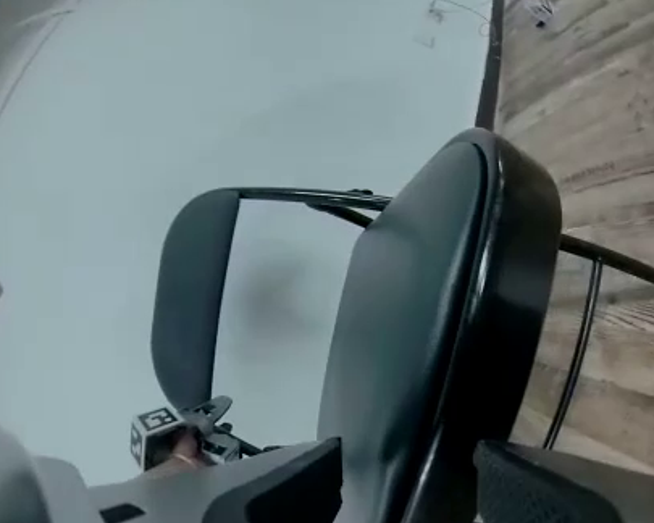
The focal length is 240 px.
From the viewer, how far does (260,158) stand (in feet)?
2.37

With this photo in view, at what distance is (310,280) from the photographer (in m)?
0.69

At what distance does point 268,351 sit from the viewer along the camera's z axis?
67.7cm

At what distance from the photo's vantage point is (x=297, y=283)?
2.269ft

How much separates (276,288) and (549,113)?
91.9cm

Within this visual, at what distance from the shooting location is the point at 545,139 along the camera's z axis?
49.3cm

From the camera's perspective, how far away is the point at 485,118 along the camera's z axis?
0.76 meters

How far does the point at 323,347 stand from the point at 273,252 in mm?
298

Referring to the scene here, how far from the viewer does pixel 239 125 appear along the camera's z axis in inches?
28.80

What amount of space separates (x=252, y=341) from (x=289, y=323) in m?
0.12

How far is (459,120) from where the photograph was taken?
2.485 ft

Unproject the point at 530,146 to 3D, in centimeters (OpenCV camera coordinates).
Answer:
(56.0, -38.2, 55.1)

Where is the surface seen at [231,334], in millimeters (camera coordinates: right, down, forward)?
(-279, 198, 692)

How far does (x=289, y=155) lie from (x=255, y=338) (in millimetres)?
521
